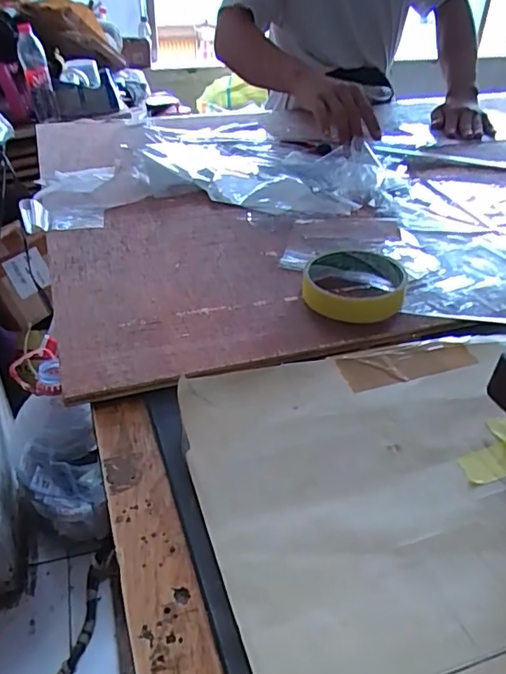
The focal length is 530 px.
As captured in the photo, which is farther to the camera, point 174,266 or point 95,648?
point 95,648

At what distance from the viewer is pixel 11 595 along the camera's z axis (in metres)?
1.11

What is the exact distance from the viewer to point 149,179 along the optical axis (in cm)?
66.6

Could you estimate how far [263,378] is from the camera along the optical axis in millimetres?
346

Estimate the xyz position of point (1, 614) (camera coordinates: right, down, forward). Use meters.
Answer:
(-0.521, 0.575, 1.086)

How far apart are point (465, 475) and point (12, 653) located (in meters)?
1.08

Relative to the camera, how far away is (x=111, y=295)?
43.7cm

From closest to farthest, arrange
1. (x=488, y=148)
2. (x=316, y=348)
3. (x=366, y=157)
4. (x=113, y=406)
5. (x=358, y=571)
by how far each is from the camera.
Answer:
1. (x=358, y=571)
2. (x=113, y=406)
3. (x=316, y=348)
4. (x=366, y=157)
5. (x=488, y=148)

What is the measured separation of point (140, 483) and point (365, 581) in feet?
0.43

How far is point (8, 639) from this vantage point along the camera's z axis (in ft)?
3.45

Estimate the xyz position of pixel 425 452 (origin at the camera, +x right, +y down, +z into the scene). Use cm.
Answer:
(10.3, 6.9, 31.8)

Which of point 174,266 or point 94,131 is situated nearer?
point 174,266

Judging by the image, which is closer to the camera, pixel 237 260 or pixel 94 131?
pixel 237 260

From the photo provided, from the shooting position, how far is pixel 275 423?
12.82 inches

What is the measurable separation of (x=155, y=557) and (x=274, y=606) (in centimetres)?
6.4

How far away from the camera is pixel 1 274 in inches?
46.96

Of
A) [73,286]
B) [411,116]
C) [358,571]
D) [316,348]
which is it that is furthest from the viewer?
[411,116]

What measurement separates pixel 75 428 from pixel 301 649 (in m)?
0.97

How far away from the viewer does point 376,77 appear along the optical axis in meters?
1.04

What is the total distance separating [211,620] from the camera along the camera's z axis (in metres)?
0.24

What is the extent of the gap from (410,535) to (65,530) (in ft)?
3.54

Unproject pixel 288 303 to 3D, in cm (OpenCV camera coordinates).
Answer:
(2.9, -2.8, 43.9)

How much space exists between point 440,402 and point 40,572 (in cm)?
112.6
